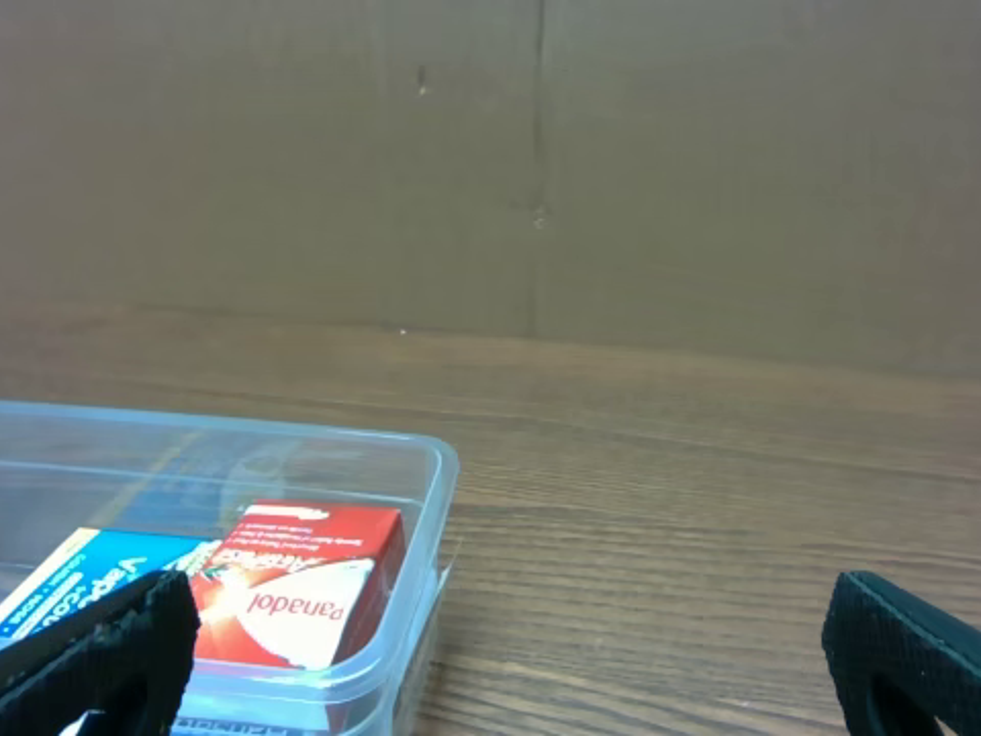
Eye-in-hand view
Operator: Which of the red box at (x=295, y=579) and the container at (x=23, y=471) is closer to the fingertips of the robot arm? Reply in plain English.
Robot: Of the red box and the container, the one the claw is nearest to is the red box.
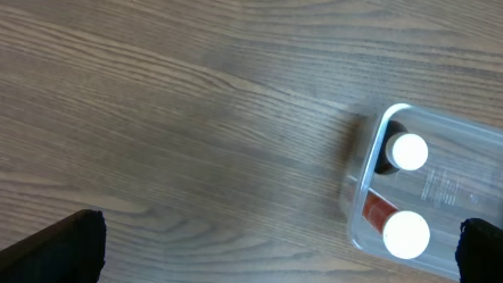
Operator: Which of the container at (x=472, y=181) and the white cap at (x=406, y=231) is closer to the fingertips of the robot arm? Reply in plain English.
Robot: Of the container and the white cap at (x=406, y=231), the one the claw is nearest to is the white cap.
